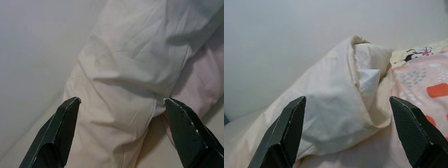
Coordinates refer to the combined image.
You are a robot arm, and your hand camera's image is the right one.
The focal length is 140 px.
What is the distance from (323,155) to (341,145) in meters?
0.048

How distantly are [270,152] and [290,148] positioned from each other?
0.043 ft

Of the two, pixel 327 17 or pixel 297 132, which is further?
pixel 327 17

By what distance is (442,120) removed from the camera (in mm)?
219

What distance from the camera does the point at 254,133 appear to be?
266mm

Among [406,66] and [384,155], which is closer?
[384,155]

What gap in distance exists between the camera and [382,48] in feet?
1.342

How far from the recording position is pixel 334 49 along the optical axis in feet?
1.047

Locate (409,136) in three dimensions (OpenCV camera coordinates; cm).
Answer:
(4.4, 3.3, 8.6)

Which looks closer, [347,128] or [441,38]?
[347,128]

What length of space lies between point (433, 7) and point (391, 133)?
3.221 ft

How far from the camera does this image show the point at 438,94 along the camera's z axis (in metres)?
0.259

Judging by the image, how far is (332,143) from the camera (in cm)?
22.5

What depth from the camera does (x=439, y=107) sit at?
236 millimetres

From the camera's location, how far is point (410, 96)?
11.18 inches

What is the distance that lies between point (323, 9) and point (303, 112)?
90.9 cm

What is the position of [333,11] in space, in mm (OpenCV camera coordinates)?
(-17, -440, 881)
